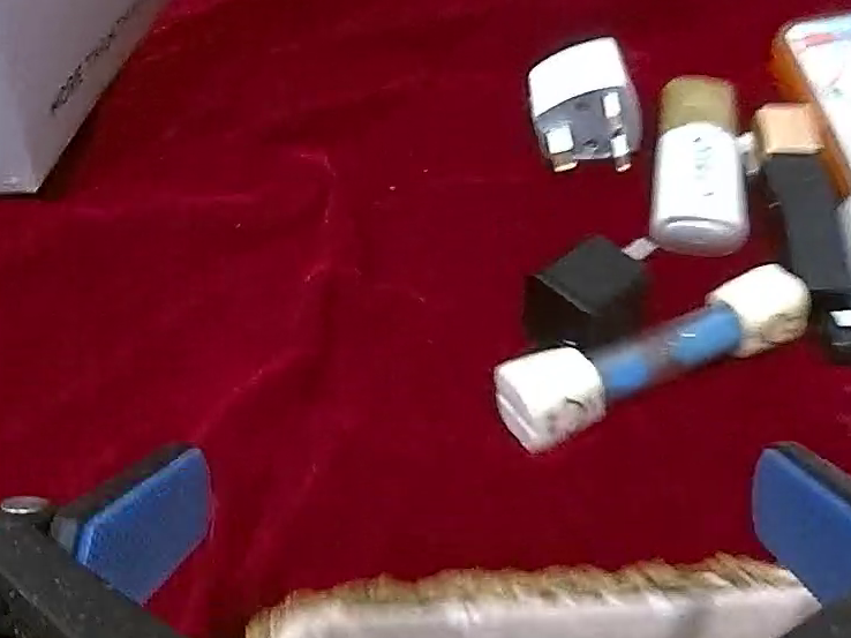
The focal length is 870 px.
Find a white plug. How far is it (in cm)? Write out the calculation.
Pixel: (582, 100)
Endpoints: (565, 48), (600, 159)
Size in pixels = sqrt((600 - 565)^2 + (159 - 48)^2) = 116 px
Real size: about 4.3 cm
Depth = focal length * real size / size in pixels = 870 * 4.3 / 116 = 32.2 cm
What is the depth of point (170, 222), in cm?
28.3
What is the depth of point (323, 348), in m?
0.252
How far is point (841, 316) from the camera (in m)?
0.251
